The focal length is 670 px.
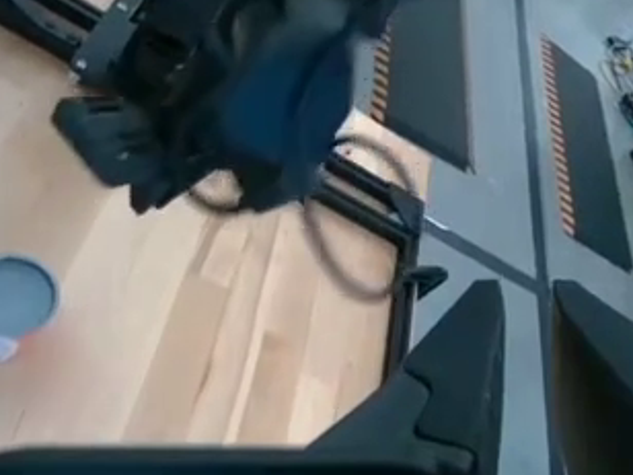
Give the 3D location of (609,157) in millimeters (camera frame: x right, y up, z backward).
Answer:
(1618, 441, -3447)

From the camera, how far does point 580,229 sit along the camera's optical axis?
2.876 meters

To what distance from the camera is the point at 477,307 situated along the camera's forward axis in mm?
89

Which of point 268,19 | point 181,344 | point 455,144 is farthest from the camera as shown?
point 455,144

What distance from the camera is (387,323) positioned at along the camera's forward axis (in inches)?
31.45

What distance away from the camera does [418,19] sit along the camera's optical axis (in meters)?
2.976

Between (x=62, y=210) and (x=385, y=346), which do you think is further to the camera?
(x=385, y=346)

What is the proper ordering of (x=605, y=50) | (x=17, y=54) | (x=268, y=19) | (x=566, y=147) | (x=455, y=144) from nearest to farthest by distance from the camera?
1. (x=268, y=19)
2. (x=17, y=54)
3. (x=455, y=144)
4. (x=566, y=147)
5. (x=605, y=50)

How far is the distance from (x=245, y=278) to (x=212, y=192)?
0.103 meters

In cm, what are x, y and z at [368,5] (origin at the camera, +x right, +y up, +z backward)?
(2.8, 12.5, -35.2)

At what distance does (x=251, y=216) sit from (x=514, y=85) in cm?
276.4

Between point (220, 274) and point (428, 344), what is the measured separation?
2.109ft

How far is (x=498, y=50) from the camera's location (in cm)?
329.1

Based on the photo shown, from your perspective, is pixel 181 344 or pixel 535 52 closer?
pixel 181 344

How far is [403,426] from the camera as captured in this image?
61 mm

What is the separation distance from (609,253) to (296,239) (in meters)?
2.557

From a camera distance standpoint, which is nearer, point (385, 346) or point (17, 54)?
point (17, 54)

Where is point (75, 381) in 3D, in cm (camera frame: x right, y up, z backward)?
(-18.9, -11.5, -59.1)

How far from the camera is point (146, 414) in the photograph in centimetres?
60.7

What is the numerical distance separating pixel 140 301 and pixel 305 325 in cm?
17.2

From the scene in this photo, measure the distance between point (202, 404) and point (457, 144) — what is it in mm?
2190

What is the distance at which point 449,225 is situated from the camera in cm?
237.3

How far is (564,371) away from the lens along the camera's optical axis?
8.8cm
